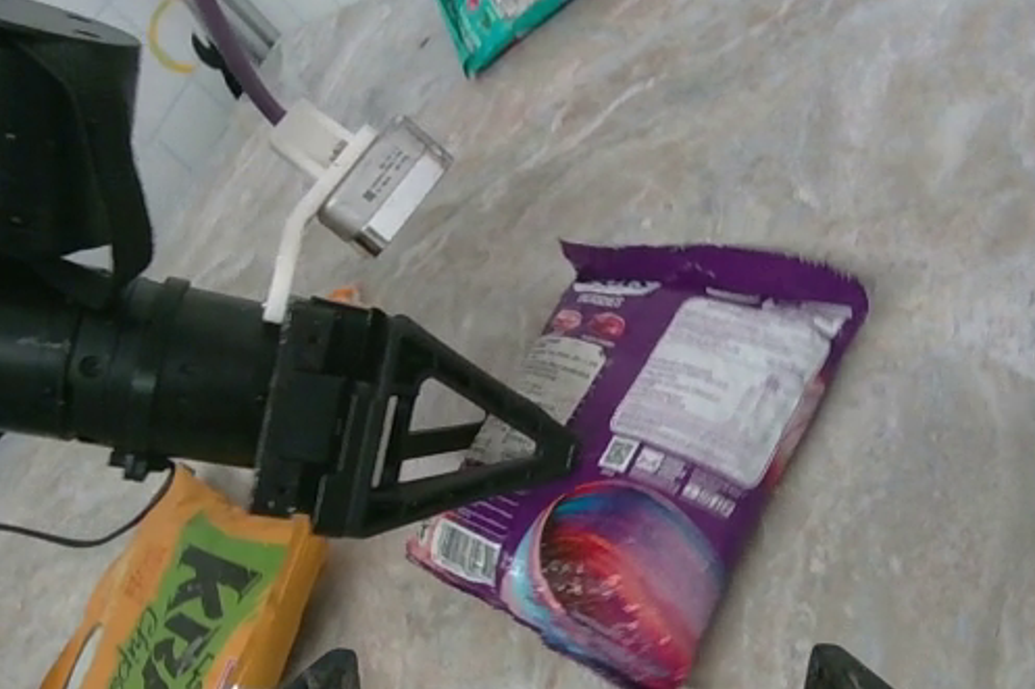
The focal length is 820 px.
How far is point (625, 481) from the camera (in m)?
0.27
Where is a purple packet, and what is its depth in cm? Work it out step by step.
Pixel: (686, 361)
Edges: (537, 629), (728, 248)
Apparent size = √((728 - 537)² + (629 - 248)²) = 426 px
True size ≈ 15.9 cm
Depth = focal length · true size / apparent size = 820 · 15.9 / 426 = 30.6 cm
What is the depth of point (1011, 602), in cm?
22.0
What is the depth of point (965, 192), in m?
0.29
